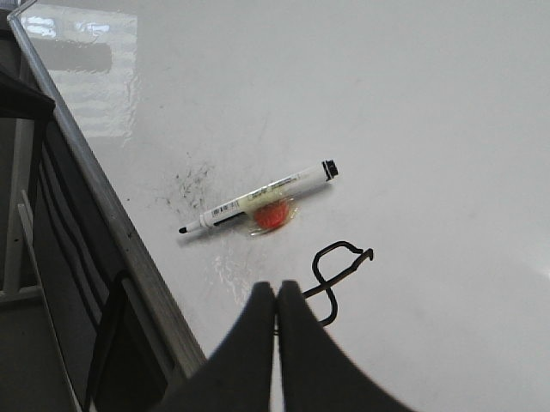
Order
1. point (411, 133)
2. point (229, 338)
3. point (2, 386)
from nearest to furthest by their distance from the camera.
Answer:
point (229, 338) → point (411, 133) → point (2, 386)

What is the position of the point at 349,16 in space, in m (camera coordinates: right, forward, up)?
(0.075, 0.448, 0.191)

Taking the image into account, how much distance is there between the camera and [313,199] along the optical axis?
344 mm

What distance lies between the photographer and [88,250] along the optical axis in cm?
57.9

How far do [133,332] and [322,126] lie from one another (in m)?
0.325

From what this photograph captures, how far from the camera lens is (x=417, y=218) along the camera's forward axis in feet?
0.982

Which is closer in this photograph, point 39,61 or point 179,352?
point 179,352

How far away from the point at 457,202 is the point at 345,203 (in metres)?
0.080

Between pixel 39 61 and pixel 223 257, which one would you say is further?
pixel 39 61

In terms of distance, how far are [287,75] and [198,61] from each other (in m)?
0.135

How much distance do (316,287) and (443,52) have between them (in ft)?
0.766

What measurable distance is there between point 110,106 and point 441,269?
0.435 metres

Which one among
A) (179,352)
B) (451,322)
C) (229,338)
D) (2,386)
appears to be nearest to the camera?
(229,338)

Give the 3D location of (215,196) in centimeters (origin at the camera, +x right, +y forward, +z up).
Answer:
(-5.8, 38.4, 0.0)

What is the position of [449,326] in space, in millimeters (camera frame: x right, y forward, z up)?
(103, 255, -78)

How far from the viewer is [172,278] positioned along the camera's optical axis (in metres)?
0.350

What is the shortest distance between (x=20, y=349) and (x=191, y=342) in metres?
1.100

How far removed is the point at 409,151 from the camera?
33.1 centimetres

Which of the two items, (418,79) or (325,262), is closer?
(325,262)

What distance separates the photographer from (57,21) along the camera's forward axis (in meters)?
0.734

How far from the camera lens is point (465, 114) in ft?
1.077

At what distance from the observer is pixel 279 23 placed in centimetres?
49.1

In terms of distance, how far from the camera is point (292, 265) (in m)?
0.319
